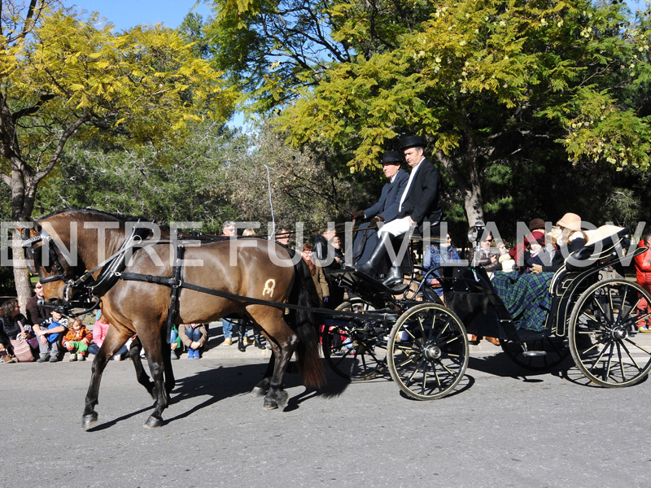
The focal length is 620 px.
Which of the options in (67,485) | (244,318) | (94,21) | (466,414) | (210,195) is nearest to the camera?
(67,485)

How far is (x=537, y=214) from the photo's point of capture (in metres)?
21.8

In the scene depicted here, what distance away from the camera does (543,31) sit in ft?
40.4

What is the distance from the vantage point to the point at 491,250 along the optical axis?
8634mm

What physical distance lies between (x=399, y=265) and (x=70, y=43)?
276 inches

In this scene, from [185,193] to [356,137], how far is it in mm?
10159

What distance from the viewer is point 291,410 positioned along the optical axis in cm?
601

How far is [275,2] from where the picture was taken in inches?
582

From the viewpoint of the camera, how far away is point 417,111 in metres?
12.3

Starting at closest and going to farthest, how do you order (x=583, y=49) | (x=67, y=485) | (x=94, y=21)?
1. (x=67, y=485)
2. (x=94, y=21)
3. (x=583, y=49)

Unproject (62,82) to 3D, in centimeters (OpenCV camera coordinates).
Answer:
(-435, -267, 1024)

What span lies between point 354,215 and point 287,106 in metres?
9.92

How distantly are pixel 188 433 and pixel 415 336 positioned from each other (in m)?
2.57

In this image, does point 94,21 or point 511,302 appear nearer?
point 511,302

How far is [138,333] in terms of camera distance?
221 inches

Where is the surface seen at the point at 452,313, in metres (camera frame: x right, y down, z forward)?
(1.26, 0.69, 6.19)

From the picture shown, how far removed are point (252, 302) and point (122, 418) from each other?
63.6 inches

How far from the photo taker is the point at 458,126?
44.0ft

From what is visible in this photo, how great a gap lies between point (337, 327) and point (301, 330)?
82 cm

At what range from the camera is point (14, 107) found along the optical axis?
562 inches

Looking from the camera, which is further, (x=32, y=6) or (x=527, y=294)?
(x=32, y=6)

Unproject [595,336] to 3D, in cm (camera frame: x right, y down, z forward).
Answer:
(291, 99, 673)
